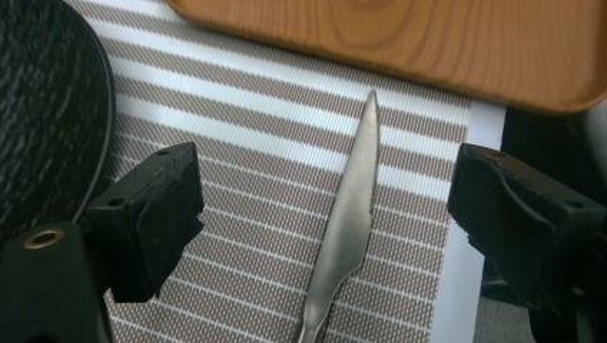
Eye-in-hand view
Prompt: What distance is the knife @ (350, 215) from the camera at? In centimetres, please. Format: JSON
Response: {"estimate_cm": 15.7}

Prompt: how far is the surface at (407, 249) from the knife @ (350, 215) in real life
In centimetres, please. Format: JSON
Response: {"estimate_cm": 3.3}

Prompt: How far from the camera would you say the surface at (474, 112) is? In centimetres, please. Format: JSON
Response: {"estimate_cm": 17.5}

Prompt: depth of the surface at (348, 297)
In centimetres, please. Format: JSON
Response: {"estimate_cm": 15.1}

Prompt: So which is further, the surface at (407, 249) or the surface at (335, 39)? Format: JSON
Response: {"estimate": "surface at (335, 39)"}

